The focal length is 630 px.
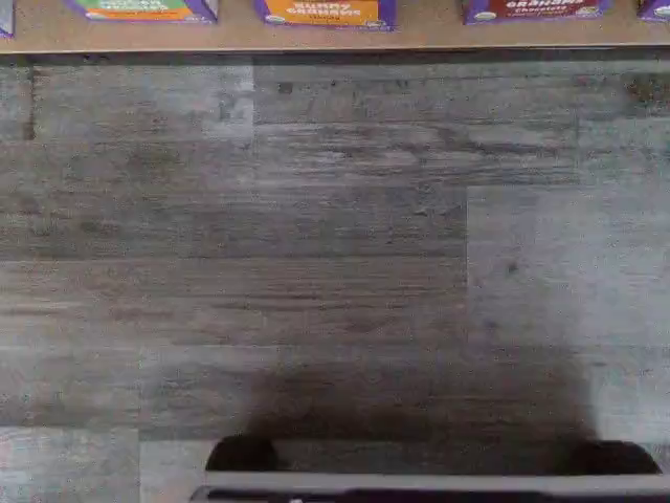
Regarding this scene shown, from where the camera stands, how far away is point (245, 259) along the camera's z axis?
746 millimetres

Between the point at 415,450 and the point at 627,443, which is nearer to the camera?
the point at 627,443

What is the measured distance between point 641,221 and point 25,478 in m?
0.785

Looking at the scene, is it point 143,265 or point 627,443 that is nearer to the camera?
point 627,443

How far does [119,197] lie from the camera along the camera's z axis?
2.471ft

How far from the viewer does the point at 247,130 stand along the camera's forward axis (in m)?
0.744

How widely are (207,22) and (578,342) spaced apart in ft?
1.769

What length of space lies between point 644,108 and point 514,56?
0.517 feet

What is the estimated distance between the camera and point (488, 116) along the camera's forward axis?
729 mm

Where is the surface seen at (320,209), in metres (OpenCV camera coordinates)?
(-0.027, -0.063, 0.740)

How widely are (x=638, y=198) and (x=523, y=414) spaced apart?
27.8cm

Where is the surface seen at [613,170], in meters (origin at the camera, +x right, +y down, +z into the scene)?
(0.307, -0.105, 0.722)

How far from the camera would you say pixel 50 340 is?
76.1 cm

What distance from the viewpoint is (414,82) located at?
2.404 feet

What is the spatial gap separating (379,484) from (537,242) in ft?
1.224

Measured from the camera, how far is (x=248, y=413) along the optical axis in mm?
749

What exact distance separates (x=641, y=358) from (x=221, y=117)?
558 millimetres

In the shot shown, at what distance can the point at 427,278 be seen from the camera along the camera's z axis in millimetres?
735

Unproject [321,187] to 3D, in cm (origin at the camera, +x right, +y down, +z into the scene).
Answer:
(-2.6, -8.9, 74.0)

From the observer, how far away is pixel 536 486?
1.556ft
